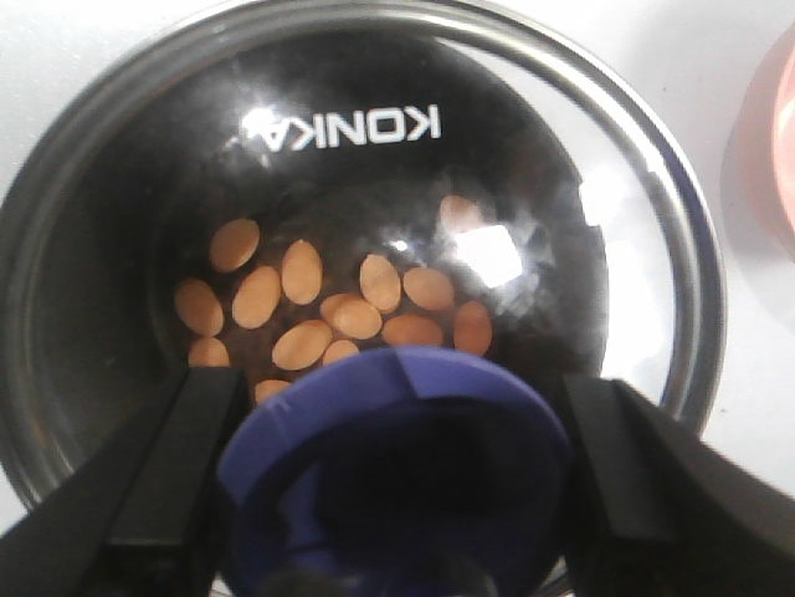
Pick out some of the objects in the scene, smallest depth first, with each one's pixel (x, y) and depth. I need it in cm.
1. glass pot lid: [277, 192], 25.3 cm
2. brown bean: [198, 306], 25.6 cm
3. brown bean: [235, 243], 25.6 cm
4. brown bean: [205, 351], 25.8 cm
5. brown bean: [257, 296], 25.9 cm
6. brown bean: [302, 266], 26.0 cm
7. brown bean: [457, 214], 26.1 cm
8. brown bean: [266, 388], 26.2 cm
9. brown bean: [306, 342], 26.2 cm
10. brown bean: [328, 307], 26.2 cm
11. brown bean: [355, 317], 26.4 cm
12. brown bean: [379, 280], 26.4 cm
13. brown bean: [338, 350], 26.4 cm
14. brown bean: [431, 290], 26.5 cm
15. brown bean: [472, 323], 26.5 cm
16. brown bean: [409, 328], 26.7 cm

